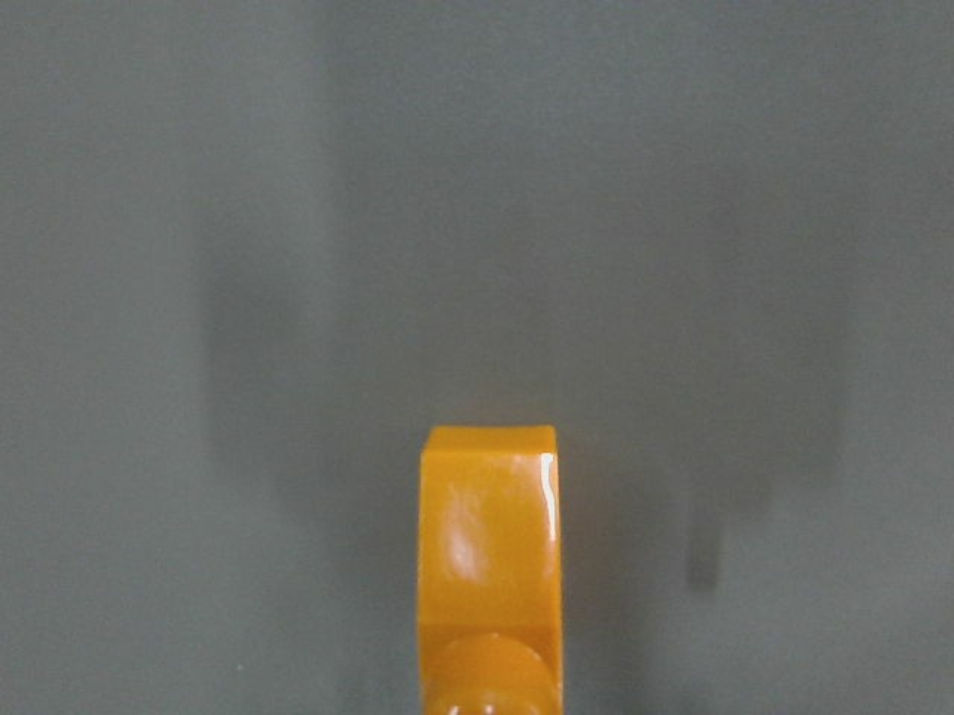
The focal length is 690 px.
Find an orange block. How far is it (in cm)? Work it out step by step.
Pixel: (489, 565)
Endpoints: (418, 570), (561, 570)
Apparent span = 561 − 418 = 143 px
True span ≈ 3.1 cm
Distance = focal length × true span ÷ apparent span = 690 × 3.1 ÷ 143 = 15.0 cm
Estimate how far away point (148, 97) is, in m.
0.162
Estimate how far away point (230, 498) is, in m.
0.183
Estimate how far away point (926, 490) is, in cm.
17.0
